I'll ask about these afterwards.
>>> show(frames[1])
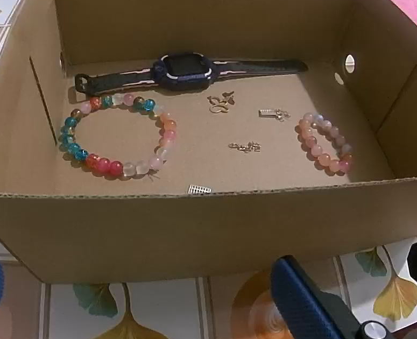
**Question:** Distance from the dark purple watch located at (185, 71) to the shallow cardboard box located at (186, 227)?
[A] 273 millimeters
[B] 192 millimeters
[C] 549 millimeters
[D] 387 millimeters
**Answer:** B

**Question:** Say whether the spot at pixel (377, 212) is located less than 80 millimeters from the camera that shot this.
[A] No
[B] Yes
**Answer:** A

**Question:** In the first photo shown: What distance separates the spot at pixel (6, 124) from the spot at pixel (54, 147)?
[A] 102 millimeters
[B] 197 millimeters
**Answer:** A

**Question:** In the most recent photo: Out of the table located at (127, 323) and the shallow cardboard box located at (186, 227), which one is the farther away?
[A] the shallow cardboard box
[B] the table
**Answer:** B

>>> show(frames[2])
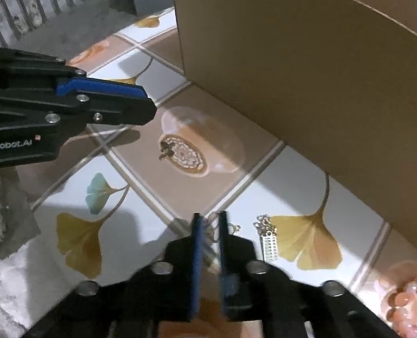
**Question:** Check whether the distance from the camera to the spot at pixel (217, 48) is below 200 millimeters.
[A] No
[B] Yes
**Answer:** B

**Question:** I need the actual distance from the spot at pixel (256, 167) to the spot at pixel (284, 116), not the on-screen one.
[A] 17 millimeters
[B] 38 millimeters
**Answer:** B

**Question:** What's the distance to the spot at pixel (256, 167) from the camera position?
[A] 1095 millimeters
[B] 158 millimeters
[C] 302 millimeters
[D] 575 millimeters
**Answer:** B

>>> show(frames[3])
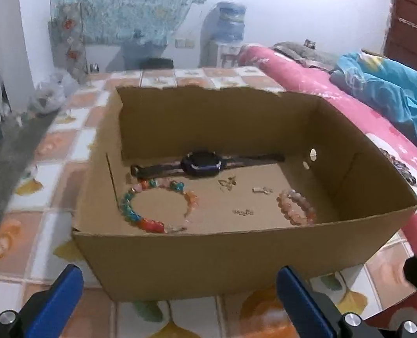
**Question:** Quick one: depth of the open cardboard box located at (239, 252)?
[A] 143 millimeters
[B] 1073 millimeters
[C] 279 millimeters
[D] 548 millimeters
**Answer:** A

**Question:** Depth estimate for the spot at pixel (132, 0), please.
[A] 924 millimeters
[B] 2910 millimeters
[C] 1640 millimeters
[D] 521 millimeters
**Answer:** C

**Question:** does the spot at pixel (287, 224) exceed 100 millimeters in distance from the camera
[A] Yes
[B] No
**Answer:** A

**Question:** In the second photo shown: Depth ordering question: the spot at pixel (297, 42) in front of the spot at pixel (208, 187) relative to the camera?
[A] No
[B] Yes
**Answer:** B

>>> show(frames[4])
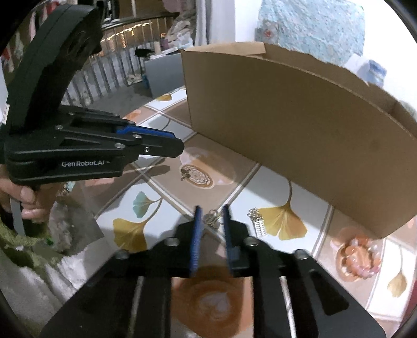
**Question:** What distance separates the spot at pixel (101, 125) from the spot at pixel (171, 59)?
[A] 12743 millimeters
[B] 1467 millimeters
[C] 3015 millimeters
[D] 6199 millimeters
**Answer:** B

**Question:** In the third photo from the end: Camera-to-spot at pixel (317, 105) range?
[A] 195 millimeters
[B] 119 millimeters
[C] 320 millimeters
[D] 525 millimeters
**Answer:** B

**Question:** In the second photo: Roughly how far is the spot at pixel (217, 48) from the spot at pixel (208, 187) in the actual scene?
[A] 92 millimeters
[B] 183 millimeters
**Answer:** A

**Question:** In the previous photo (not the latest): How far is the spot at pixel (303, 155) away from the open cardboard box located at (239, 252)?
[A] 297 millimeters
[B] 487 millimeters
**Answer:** A

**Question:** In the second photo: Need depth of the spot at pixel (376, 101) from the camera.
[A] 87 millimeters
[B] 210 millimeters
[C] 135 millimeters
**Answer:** A

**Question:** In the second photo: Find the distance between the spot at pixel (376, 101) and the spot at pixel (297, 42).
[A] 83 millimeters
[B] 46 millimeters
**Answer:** B

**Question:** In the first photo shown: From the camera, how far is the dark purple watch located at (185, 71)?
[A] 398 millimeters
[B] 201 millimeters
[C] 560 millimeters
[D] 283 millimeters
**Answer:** D

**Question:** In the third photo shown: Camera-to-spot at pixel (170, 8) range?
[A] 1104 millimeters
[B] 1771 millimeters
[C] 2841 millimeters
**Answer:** B

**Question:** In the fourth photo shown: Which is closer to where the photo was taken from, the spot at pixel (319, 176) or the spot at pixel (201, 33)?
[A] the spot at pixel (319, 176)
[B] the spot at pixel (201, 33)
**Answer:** A

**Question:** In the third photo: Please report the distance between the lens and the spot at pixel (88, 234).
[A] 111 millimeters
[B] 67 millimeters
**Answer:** A

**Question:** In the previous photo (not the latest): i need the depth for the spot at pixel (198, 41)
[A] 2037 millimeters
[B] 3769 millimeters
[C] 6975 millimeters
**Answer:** A

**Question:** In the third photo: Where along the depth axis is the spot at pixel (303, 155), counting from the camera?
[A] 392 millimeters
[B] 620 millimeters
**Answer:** A

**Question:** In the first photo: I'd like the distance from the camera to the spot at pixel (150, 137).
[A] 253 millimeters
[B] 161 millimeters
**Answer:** A

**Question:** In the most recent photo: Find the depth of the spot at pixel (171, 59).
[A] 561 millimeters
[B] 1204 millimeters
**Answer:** B

